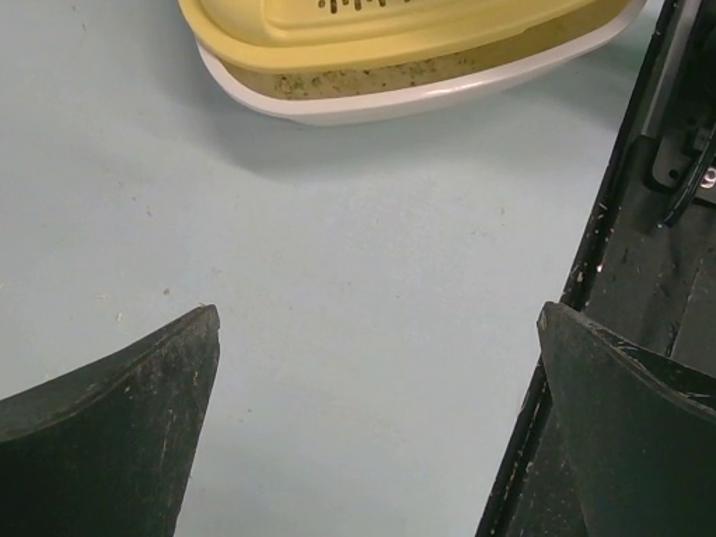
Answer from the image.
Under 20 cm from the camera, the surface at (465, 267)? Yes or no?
No.

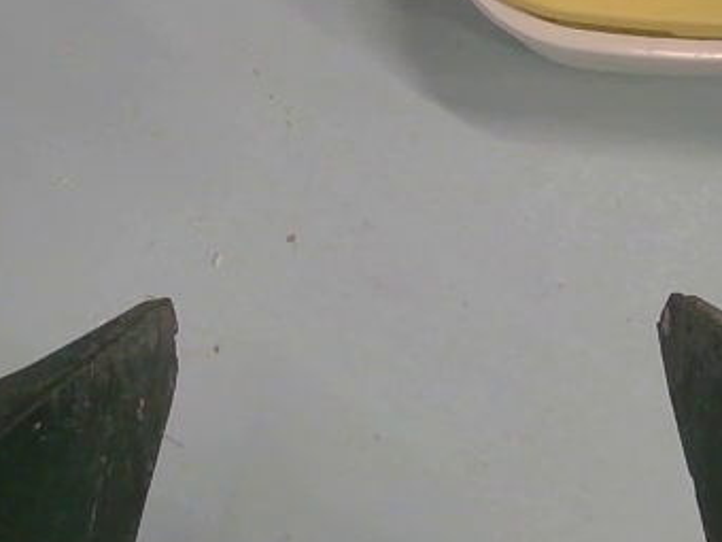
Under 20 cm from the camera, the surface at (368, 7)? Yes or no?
No.

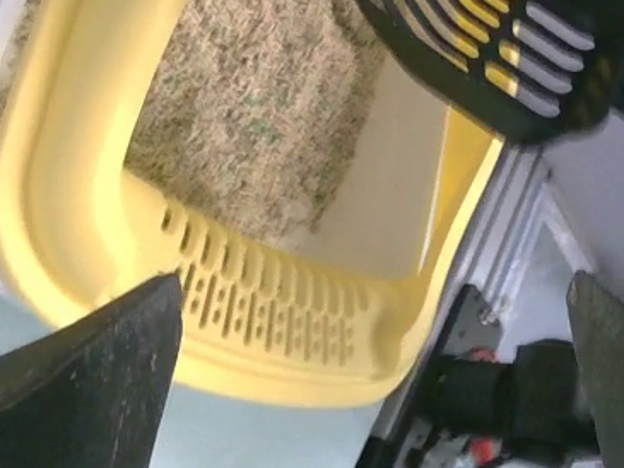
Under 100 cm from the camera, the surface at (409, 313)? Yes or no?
Yes.

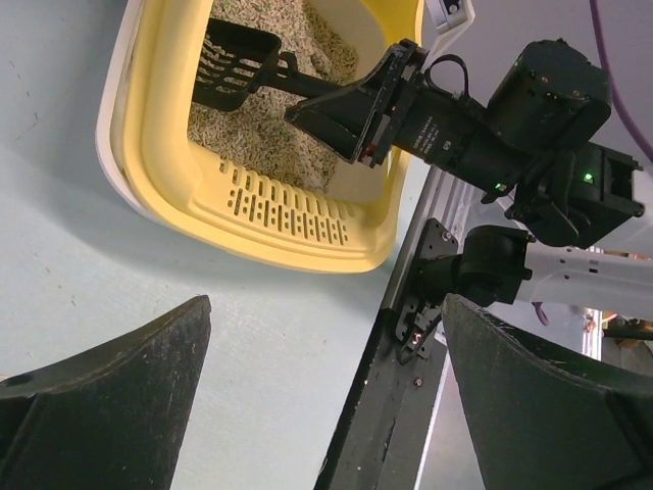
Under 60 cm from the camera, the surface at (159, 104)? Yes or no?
Yes.

